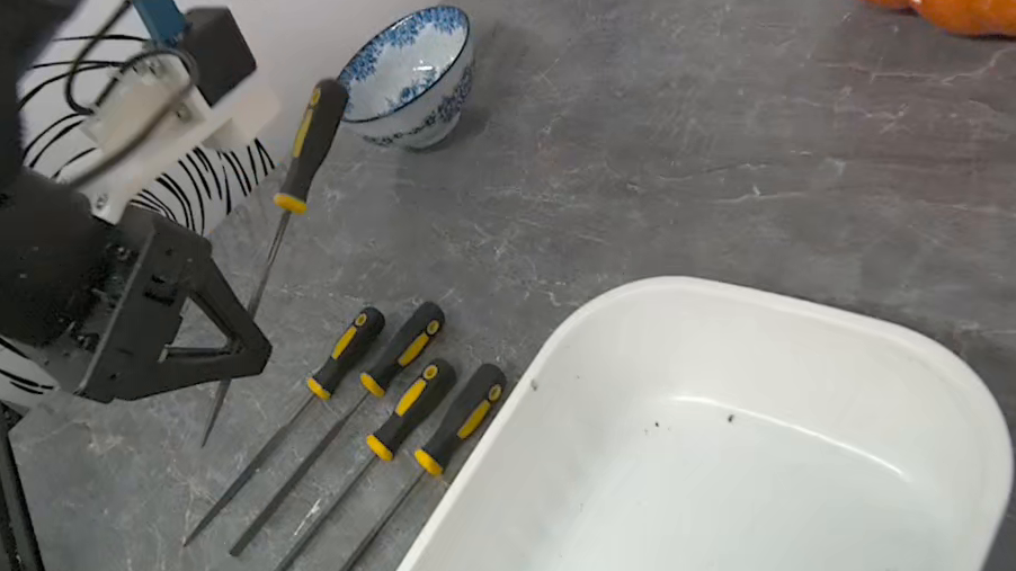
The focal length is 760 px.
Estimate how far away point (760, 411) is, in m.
0.32
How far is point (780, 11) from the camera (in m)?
0.47
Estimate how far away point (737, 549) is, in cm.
29.4
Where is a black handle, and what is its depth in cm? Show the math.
Location: (365, 329)
Opposite edges: (315, 395), (379, 310)
Size in the image = √((379 − 315)² + (395 − 310)²) = 106 px
Physical size ≈ 6.2 cm
Distance = focal length × physical size ÷ size in the image = 760 × 6.2 ÷ 106 = 44.5 cm
